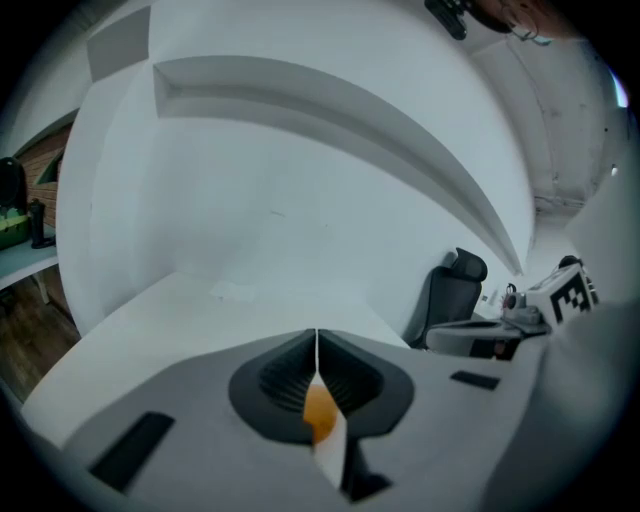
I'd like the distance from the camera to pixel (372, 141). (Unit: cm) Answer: About 50.2 cm
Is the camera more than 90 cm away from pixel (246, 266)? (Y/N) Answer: N
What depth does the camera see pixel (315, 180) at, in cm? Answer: About 49.3 cm
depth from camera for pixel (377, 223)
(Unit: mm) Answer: About 592 mm
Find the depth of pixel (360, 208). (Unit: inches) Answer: About 22.0 in
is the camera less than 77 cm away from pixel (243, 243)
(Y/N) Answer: Y
